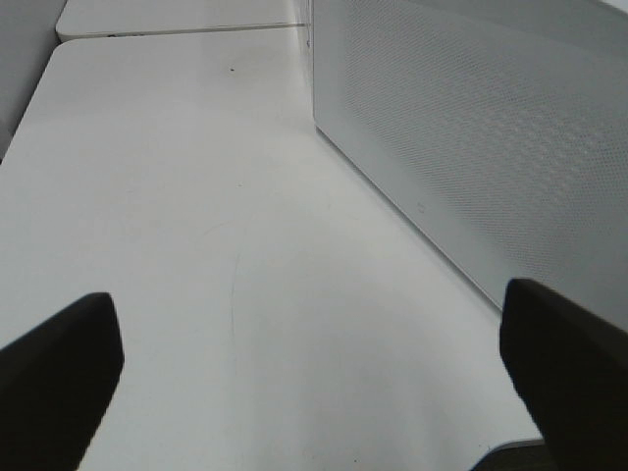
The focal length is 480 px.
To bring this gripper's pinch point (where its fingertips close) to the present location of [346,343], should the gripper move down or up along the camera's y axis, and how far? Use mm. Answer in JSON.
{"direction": "down", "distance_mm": 70}

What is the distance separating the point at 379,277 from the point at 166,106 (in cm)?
34.1

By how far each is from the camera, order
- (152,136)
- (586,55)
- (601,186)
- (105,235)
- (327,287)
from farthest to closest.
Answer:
(152,136)
(105,235)
(327,287)
(601,186)
(586,55)

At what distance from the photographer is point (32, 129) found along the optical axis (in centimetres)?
56.2

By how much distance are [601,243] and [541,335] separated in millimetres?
213

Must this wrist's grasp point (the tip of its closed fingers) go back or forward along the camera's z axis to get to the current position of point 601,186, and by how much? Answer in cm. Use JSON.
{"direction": "forward", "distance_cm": 14.6}

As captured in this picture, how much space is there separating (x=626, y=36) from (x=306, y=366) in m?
0.287

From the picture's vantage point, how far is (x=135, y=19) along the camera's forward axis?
0.724 meters

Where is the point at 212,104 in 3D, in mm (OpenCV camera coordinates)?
(-121, -133, 589)

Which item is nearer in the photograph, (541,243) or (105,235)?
(541,243)

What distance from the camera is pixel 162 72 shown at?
2.082 feet

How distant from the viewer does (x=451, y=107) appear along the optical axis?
0.345m

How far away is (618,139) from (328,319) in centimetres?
24.0

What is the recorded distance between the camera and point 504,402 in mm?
351

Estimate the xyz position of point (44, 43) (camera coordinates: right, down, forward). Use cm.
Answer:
(-36.8, -23.5, 67.3)

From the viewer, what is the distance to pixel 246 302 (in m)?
0.407

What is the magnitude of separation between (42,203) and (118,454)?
10.59 inches

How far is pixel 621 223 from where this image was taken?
0.869 ft

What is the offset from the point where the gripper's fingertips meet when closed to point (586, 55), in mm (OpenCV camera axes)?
(137, -111, 124)

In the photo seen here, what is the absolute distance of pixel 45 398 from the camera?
0.297ft

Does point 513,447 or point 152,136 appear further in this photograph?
point 152,136

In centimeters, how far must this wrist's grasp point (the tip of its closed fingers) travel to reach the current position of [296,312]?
28.4

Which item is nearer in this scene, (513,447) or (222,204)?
(513,447)

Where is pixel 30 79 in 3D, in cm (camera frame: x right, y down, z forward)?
(-36.0, -17.2, 62.6)

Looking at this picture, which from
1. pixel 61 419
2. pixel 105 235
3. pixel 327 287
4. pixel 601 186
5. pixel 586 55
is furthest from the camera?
pixel 105 235

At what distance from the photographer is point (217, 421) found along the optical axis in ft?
1.133

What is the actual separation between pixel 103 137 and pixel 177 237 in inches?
7.12
